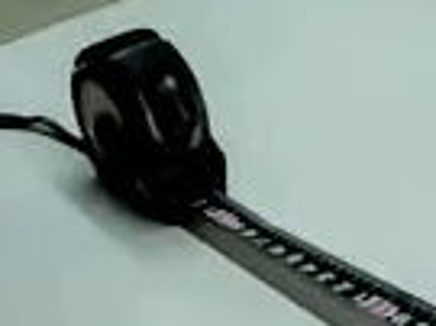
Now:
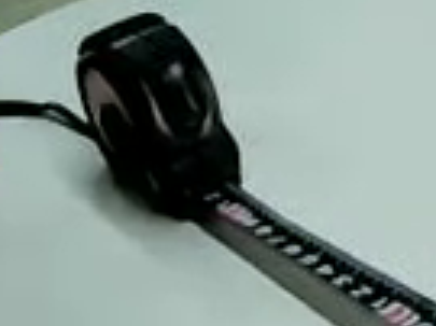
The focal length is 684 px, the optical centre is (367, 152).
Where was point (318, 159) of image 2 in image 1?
[297, 172]
